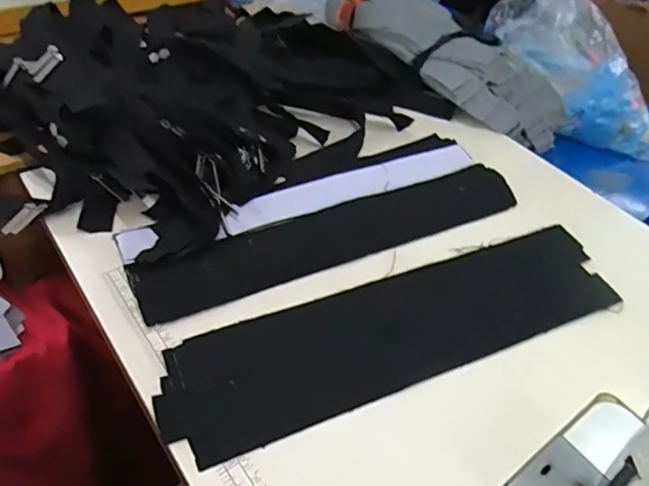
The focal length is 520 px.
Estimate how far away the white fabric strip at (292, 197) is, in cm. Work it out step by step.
Endpoints: (118, 249), (469, 154)
Actual size ≈ 38.0 cm
Size in the image = √((469 − 118)² + (249 − 154)²) = 364 px
Distance = focal length × actual size / size in the image = 520 × 38.0 / 364 = 54.3 cm
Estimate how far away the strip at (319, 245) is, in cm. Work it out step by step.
Endpoints: (136, 297), (510, 188)
Actual size ≈ 37.9 cm
Size in the image = √((510 − 136)² + (297 − 188)²) = 390 px
Distance = focal length × actual size / size in the image = 520 × 37.9 / 390 = 50.5 cm
